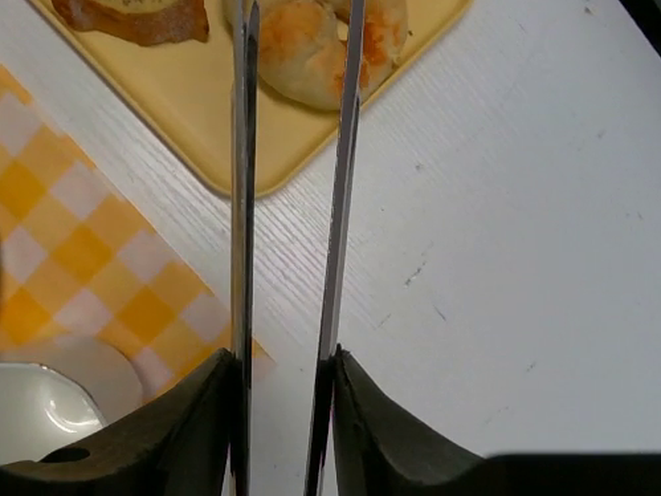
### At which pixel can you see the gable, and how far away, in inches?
The camera can't see the gable from here.

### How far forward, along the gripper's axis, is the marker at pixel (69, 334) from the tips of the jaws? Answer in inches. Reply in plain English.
I can't tell, because I don't see any marker.

